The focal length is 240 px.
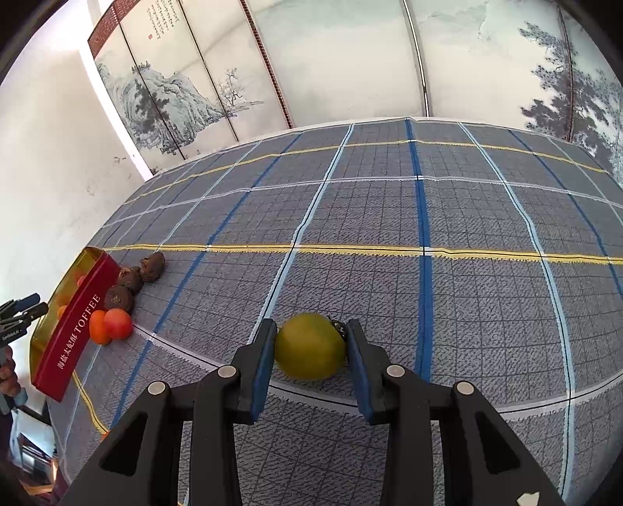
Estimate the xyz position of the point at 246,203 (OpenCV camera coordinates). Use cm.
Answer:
(-7.7, -7.4, 27.6)

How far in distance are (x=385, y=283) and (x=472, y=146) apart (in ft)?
0.865

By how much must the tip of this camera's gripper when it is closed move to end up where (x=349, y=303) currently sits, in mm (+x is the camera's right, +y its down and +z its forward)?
(23, -12, 19)

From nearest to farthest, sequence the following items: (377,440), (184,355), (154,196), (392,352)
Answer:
(377,440) → (392,352) → (184,355) → (154,196)

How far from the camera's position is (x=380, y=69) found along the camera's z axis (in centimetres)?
52.7

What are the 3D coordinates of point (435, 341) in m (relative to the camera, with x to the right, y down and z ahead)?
(0.068, 0.042, 0.114)

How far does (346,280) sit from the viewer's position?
161mm

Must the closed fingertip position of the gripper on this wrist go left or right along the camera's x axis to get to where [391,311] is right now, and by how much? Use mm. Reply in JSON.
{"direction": "right", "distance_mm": 47}

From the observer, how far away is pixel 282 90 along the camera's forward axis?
2.242 ft

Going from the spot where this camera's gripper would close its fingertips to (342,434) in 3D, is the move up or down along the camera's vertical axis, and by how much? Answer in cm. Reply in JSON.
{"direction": "down", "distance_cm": 4.7}

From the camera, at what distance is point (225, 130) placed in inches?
42.76

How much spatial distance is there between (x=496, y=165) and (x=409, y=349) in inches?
10.00

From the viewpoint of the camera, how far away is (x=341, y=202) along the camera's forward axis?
22.3 cm

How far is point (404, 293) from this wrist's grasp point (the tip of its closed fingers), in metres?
0.061

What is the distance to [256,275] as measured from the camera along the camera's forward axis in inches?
7.43

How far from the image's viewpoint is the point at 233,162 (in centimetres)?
42.1

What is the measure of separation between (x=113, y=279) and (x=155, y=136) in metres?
1.554

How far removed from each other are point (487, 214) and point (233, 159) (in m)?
0.450

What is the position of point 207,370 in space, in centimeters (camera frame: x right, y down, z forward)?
(-6.9, 7.1, 14.0)

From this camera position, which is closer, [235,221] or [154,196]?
[235,221]

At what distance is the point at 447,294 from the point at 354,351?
8.1 centimetres

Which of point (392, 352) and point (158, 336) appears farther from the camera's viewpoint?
point (158, 336)

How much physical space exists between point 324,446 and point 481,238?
0.574 feet

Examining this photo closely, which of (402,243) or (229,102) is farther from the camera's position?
(229,102)

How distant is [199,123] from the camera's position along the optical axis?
42.63 inches

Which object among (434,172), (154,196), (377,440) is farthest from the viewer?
(154,196)

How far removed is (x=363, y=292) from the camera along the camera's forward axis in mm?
150
